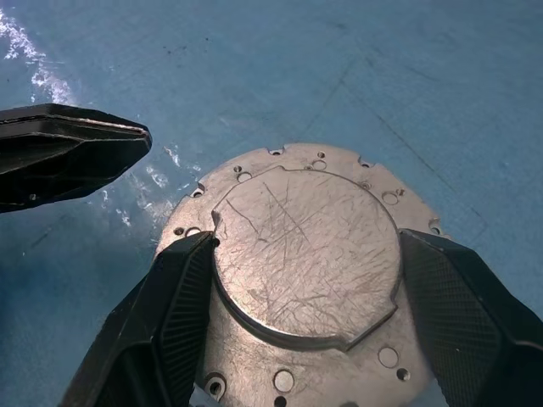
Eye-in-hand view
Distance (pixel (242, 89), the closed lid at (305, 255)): 0.145 m
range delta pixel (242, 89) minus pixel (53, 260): 0.056 m
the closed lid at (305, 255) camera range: 0.097 m
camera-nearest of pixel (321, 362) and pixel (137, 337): pixel (137, 337)
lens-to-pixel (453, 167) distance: 0.173 m
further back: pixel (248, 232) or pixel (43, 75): pixel (43, 75)
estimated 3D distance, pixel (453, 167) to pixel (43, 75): 0.263 m
